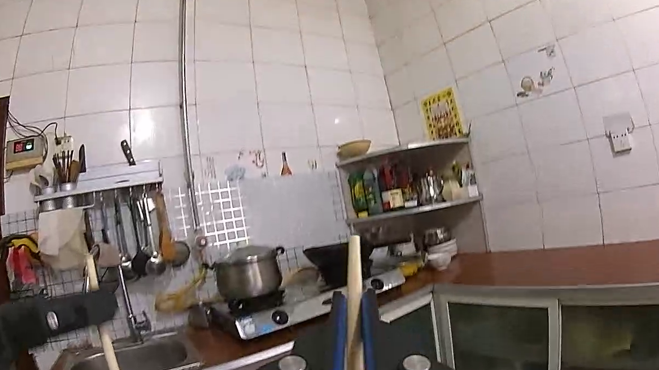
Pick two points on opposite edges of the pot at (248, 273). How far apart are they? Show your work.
Real size ≈ 18.0 cm
Edges: (246, 246), (257, 296)
Apparent size = sqrt((257 - 246)^2 + (296 - 246)^2) = 51 px
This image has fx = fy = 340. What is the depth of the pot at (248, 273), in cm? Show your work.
Depth = focal length * real size / apparent size = 340 * 18.0 / 51 = 120.0 cm
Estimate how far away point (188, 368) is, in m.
0.801
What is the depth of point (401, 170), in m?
1.832
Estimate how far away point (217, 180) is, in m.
1.464
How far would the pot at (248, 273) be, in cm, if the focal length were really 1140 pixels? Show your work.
Depth = focal length * real size / apparent size = 1140 * 18.0 / 51 = 402.4 cm
